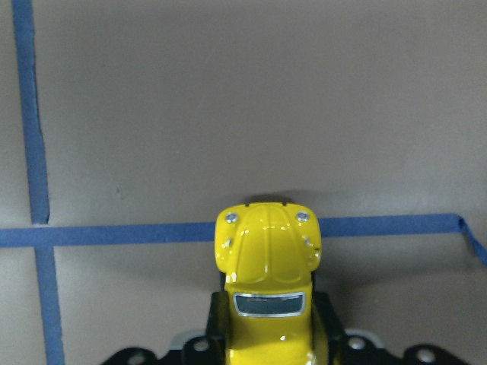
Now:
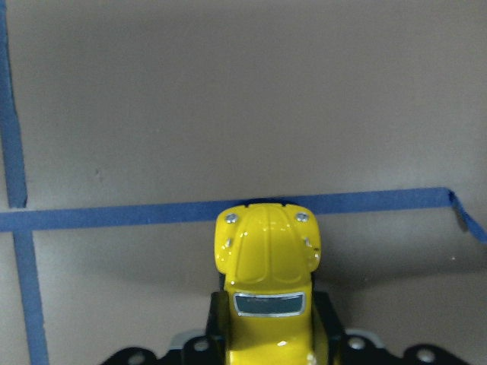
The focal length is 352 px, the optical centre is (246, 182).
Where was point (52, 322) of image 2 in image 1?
[70, 334]
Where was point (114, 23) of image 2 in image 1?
[138, 48]
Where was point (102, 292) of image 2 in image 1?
[119, 307]
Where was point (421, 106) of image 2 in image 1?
[434, 135]
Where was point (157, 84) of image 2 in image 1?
[178, 108]
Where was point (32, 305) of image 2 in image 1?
[51, 318]
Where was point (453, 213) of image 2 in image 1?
[462, 239]
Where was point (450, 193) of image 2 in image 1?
[460, 219]
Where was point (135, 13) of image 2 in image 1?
[158, 39]
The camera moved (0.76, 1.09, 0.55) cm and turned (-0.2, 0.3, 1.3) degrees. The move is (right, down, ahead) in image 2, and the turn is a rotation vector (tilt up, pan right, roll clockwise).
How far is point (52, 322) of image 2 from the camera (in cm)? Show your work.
Same point in image 1: (70, 334)
Lens distortion: small
Without the rotation = (70, 334) rotated by (0.2, -0.3, -1.3) degrees = (71, 337)
Shift in x = 71 - 52 = 19 px
Pixels from centre = 71 - 246 = -175 px
Depth = (focal length · move right - pixels from centre · move ahead) / shift = (352 · 0.76 - (-175) · 0.55) / 19 = (267.52 - (-96.25)) / 19 = 363.77 / 19 = 19.1 cm
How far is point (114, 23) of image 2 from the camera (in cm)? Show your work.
Same point in image 1: (138, 48)
Lens distortion: small
Without the rotation = (138, 48) rotated by (0.2, -0.3, -1.3) degrees = (133, 49)
Shift in y = 49 - 23 = 26 px
Pixels from centre = 49 - 182 = -133 px
Depth = (focal length · move down - pixels from centre · move ahead) / shift = (352 · 1.09 - (-133) · 0.55) / 26 = (383.68 - (-73.15)) / 26 = 456.83 / 26 = 17.6 cm
